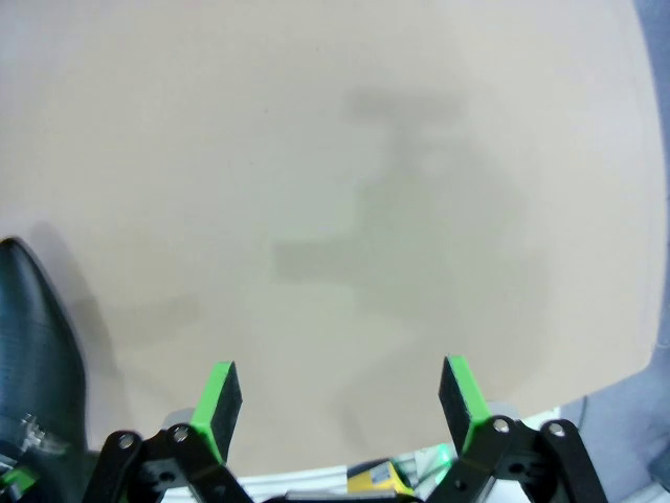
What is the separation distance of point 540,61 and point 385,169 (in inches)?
6.53

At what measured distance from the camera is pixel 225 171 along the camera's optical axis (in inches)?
10.72

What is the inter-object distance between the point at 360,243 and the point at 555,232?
0.563ft

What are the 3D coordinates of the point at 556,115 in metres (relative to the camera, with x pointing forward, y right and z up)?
(0.265, 0.184, 0.120)

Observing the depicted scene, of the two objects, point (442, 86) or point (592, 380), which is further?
point (592, 380)

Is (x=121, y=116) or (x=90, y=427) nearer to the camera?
(x=121, y=116)

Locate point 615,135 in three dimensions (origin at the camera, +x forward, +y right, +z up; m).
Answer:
(0.268, 0.256, 0.114)

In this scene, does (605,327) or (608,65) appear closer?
(608,65)

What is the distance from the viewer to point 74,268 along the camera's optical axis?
289mm

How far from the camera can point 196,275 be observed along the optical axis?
0.962 feet

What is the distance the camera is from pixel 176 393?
32.4 centimetres

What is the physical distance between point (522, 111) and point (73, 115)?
374 mm

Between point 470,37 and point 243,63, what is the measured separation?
6.92 inches

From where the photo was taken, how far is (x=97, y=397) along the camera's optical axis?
0.327 m

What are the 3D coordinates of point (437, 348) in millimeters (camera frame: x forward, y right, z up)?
(317, 88, -77)

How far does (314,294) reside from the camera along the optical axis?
0.984ft

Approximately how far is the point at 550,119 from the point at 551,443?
0.278 m

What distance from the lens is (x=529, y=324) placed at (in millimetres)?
314

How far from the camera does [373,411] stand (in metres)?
0.333

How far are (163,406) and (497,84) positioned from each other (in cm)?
41.4

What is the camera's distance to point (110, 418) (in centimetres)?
33.4
